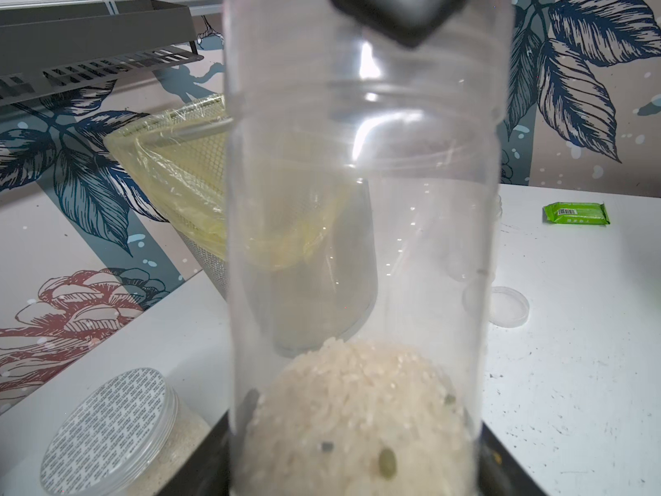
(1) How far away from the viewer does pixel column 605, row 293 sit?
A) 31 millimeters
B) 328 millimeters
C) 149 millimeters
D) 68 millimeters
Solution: B) 328 millimeters
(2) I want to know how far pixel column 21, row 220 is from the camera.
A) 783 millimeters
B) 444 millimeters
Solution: B) 444 millimeters
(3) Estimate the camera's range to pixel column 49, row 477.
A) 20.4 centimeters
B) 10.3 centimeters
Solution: A) 20.4 centimeters
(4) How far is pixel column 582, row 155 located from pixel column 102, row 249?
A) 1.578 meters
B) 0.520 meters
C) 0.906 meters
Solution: C) 0.906 meters
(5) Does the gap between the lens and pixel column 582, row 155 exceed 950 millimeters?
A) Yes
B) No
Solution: B) No
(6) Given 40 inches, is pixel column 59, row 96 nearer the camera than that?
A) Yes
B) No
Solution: A) Yes
